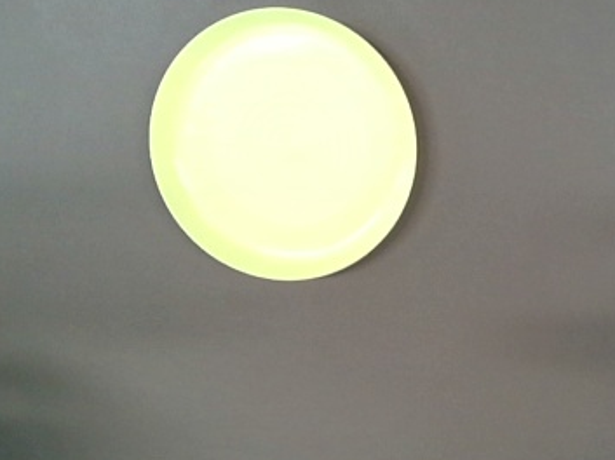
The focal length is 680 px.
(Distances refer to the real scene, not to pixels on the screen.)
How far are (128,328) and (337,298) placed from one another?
16.7 cm

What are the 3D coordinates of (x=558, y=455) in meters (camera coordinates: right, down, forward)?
(0.190, 0.172, 0.487)

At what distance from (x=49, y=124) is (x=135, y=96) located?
7.0 cm

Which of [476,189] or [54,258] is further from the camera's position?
[54,258]

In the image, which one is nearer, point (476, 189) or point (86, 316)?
point (476, 189)

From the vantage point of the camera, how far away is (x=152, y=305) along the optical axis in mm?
535

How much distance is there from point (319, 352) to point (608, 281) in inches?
8.63

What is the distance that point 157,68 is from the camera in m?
0.496

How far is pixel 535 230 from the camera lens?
45.8 cm

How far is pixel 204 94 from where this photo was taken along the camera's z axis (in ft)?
1.588

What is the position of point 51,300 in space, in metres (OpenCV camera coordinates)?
(-0.195, 0.055, 0.553)

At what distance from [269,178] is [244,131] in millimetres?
37

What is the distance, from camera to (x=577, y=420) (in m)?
0.479

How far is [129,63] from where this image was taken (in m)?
0.499

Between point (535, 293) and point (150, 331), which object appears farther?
point (150, 331)

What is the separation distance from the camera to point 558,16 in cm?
42.7

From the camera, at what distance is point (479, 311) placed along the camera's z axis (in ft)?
1.570
